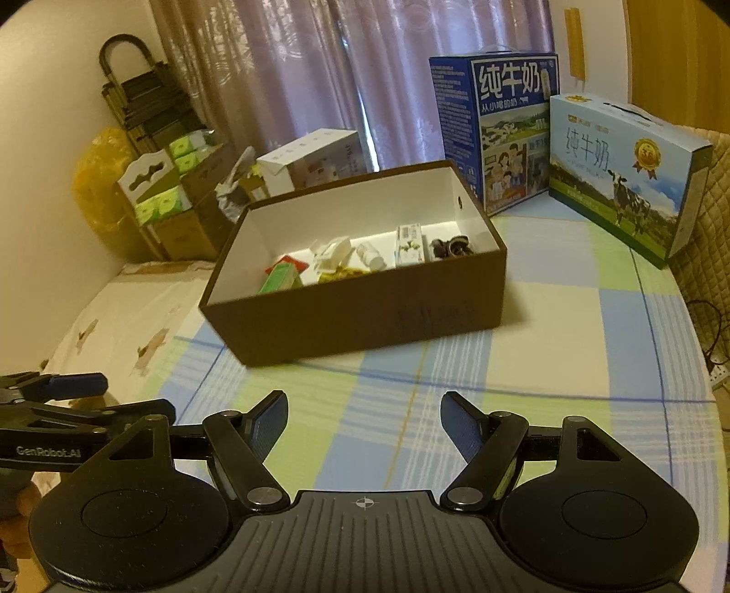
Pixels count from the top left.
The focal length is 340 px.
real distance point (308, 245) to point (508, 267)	33.8 cm
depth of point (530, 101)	43.3 cm
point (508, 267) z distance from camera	45.9 cm
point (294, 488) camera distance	31.3 cm
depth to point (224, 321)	37.2 cm
